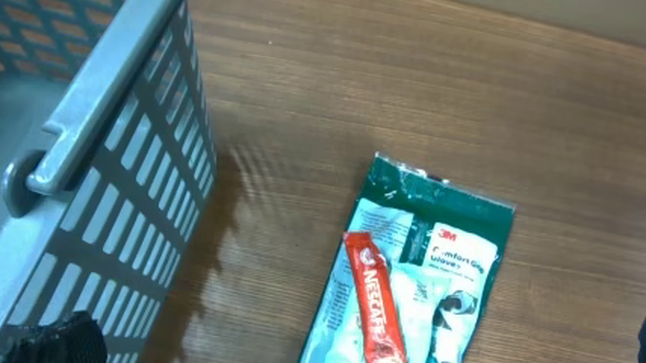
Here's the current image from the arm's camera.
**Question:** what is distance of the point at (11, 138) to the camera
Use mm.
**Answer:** Roughly 460 mm from the viewpoint.

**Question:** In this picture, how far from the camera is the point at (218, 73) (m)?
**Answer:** Roughly 0.499 m.

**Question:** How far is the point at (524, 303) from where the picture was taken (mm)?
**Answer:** It's 415 mm away.

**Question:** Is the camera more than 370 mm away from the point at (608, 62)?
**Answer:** yep

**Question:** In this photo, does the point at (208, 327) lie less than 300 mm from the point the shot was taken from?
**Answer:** nope

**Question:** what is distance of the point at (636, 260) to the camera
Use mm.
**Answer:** 425 mm.

